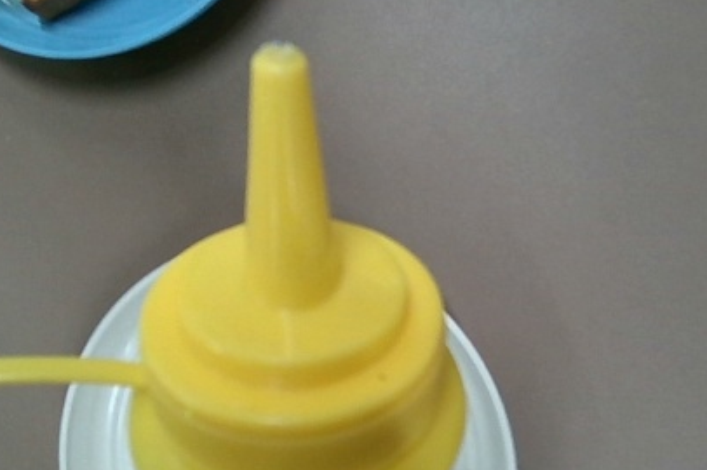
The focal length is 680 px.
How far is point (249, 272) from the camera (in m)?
0.08
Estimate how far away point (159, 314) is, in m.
0.08
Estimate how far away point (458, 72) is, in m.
0.29
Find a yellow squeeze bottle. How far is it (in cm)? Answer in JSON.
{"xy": [298, 418], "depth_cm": 7.4}
